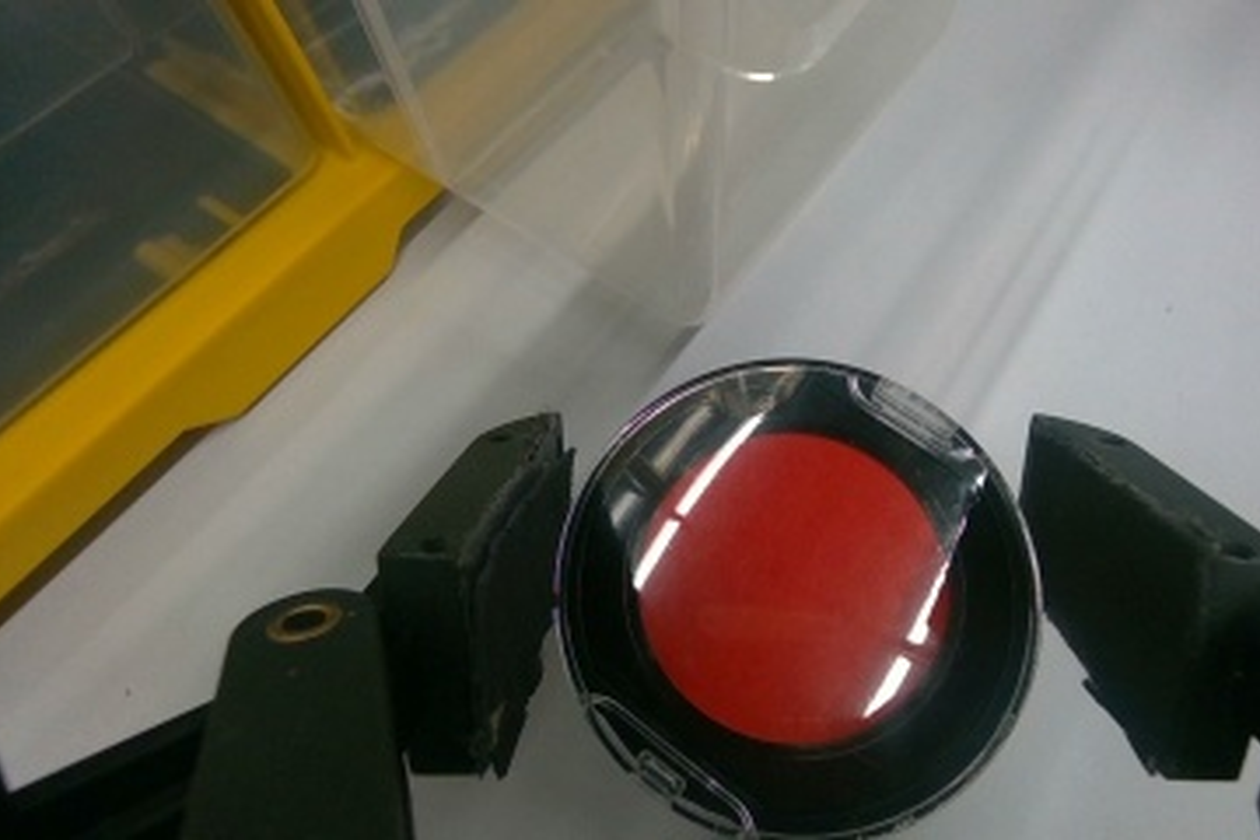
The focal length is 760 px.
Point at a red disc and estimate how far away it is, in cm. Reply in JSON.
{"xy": [792, 558], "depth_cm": 8.3}
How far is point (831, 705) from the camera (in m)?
0.077
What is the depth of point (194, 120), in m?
0.177
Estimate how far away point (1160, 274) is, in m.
0.192
